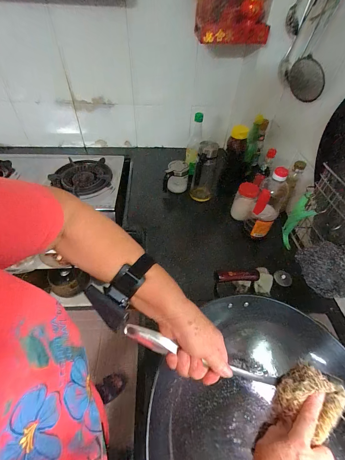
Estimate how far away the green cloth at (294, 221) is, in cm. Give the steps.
Edge pixels: (311, 192), (287, 250)
Real span ≈ 15.9 cm
Span in pixels = √((311 − 287)² + (250 − 192)²) = 63 px
Focal length ≈ 220 px
Distance = focal length × real span / span in pixels = 220 × 15.9 / 63 = 55.5 cm
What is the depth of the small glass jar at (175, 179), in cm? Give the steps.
Edge pixels: (175, 160), (175, 193)
Real span ≈ 12.6 cm
Span in pixels = 193 − 160 = 33 px
Distance = focal length × real span / span in pixels = 220 × 12.6 / 33 = 84.0 cm
